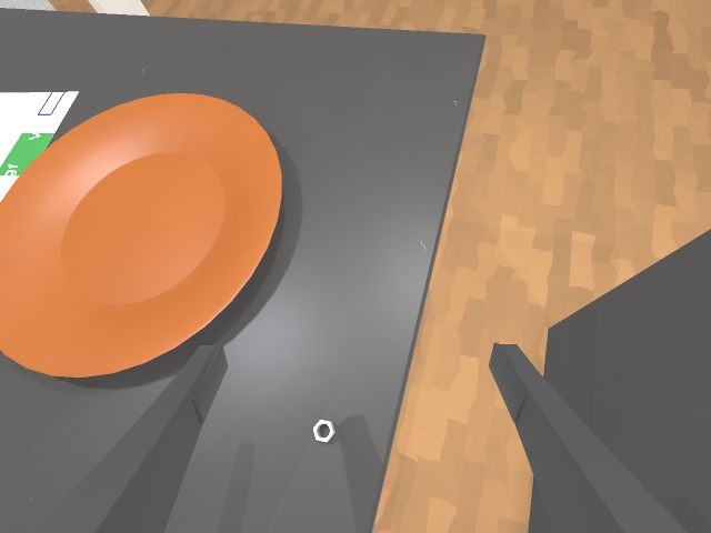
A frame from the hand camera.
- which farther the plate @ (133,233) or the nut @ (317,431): The plate.
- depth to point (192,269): 228mm.
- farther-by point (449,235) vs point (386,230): 827mm.
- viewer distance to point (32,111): 323mm.
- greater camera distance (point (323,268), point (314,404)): Point (323,268).
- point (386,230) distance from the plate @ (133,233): 178mm.
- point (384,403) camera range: 184mm.
